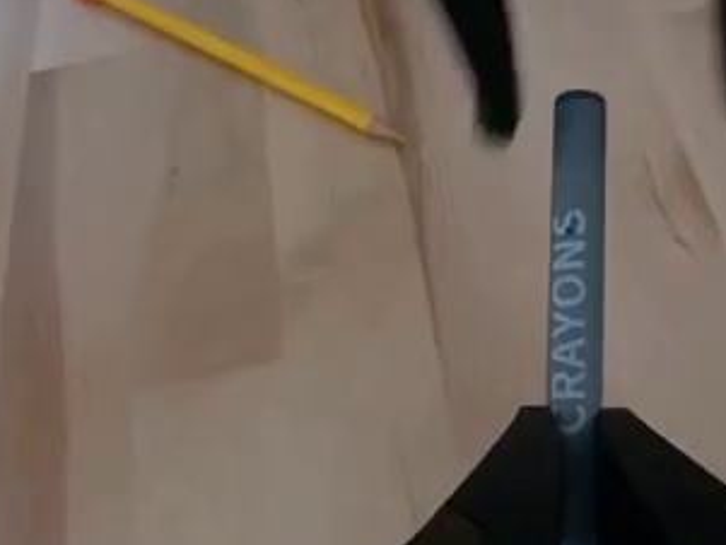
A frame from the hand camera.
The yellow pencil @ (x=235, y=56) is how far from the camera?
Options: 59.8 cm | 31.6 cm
31.6 cm

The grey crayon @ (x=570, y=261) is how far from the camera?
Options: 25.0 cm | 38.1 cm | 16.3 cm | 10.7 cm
10.7 cm

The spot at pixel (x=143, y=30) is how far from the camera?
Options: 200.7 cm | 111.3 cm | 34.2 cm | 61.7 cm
34.2 cm

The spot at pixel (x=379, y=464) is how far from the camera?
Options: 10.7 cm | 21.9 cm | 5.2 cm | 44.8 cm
21.9 cm

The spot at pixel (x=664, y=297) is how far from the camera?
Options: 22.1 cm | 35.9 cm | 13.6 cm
22.1 cm

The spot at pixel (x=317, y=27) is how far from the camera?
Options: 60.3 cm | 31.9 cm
31.9 cm

